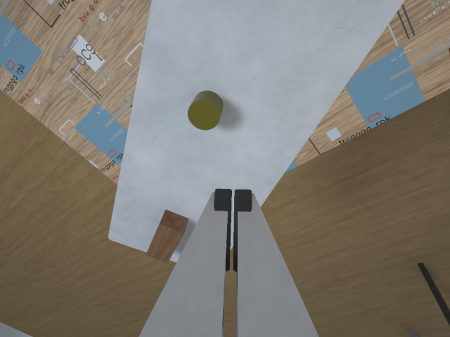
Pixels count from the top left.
1. Quick check: fingertips to the block, along the approach axis, how far?
1: 5 inches 2: 9 inches 3: 2 inches
2
2. Quick check: fingertips to the cap, along the approach axis, how far?
1: 34 inches 2: 8 inches 3: 17 inches
2
3. Quick check: fingertips to pixel (x=148, y=81), along the approach axis, how far?
1: 4 inches 2: 6 inches 3: 14 inches 4: 10 inches
4
